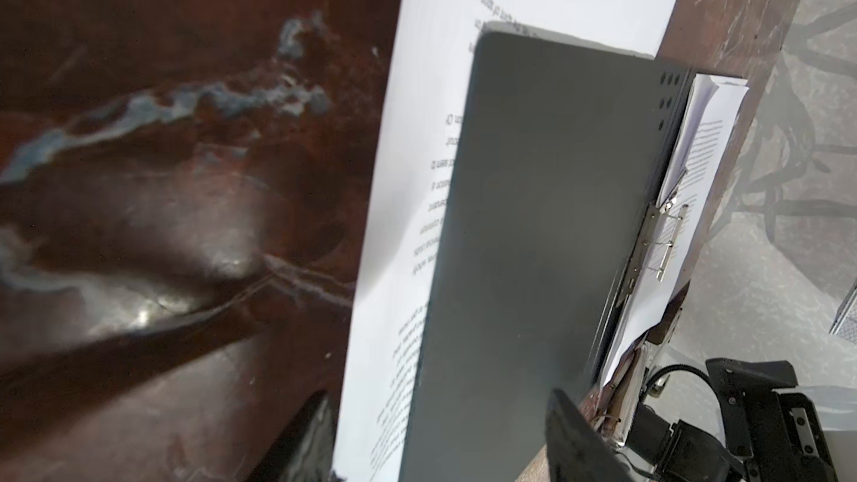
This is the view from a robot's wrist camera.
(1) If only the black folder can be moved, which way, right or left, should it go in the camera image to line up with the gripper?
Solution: Left.
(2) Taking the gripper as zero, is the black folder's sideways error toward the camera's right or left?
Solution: Right.
